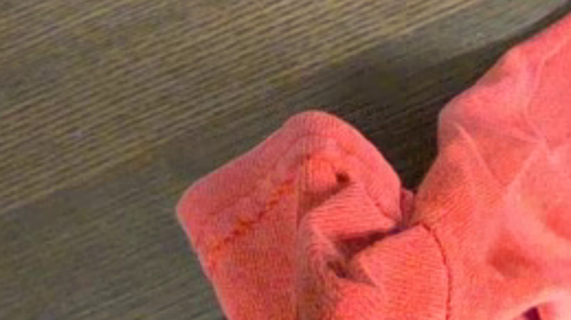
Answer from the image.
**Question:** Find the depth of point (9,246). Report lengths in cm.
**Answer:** 26

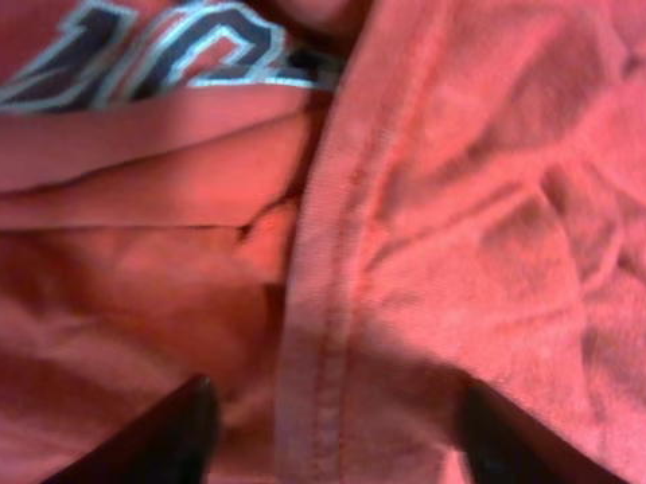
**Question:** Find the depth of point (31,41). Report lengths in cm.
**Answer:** 9

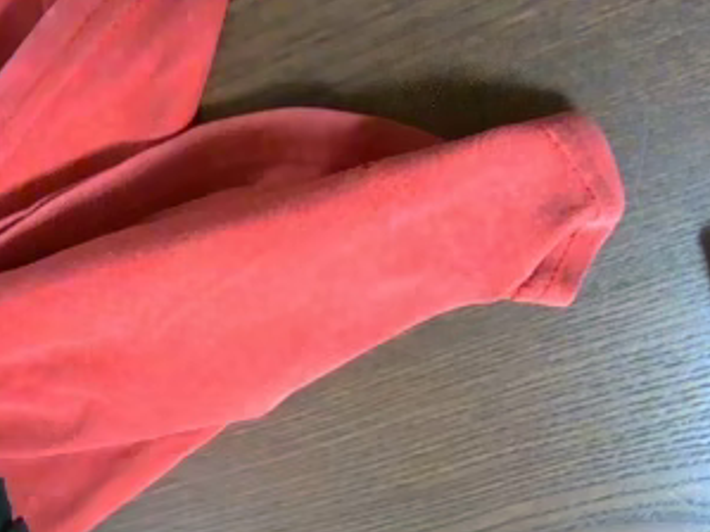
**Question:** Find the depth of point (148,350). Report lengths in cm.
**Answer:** 23

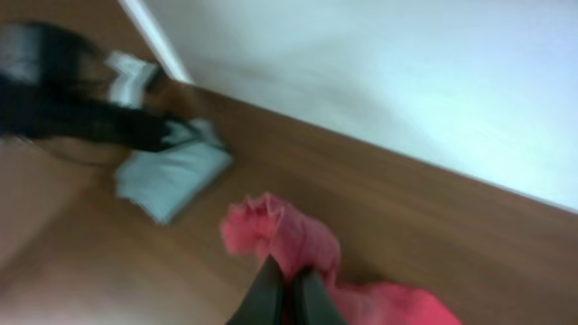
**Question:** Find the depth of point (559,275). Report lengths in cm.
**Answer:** 47

